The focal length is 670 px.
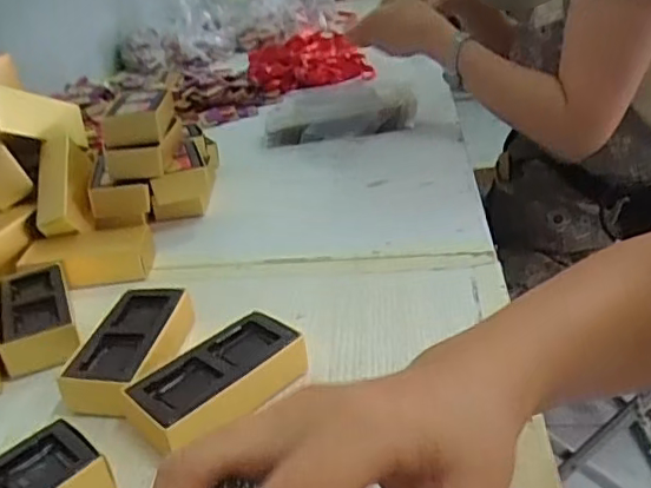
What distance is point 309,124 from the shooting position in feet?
2.878

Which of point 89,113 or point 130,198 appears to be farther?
point 89,113

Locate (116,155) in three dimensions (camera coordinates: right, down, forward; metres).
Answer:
(-0.205, -0.087, 0.644)

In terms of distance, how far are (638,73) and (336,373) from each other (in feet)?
1.688

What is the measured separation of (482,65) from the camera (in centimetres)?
77.0

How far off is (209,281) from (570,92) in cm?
46.5

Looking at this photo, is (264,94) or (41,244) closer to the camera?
(41,244)

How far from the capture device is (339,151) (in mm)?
846

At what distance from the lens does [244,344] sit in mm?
454

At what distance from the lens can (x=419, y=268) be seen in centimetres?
57.5

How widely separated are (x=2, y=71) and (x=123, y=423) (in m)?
0.448

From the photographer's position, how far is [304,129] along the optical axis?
0.879 metres

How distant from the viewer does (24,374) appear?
0.493 meters

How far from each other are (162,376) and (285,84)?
0.823m

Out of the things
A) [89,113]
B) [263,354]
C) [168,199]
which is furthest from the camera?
[89,113]

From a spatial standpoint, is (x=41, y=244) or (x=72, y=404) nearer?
(x=72, y=404)

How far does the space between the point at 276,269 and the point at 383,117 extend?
1.235 ft

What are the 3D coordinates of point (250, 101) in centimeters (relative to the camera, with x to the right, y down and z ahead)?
(-12.3, -23.4, 109.0)

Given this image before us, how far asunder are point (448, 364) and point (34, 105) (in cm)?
62.5

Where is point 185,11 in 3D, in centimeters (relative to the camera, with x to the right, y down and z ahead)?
(-32.9, -54.8, 155.4)

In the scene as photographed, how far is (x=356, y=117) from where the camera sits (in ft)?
2.963

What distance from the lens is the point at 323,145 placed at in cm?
85.9

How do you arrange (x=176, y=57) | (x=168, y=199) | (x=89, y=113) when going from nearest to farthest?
(x=168, y=199)
(x=89, y=113)
(x=176, y=57)
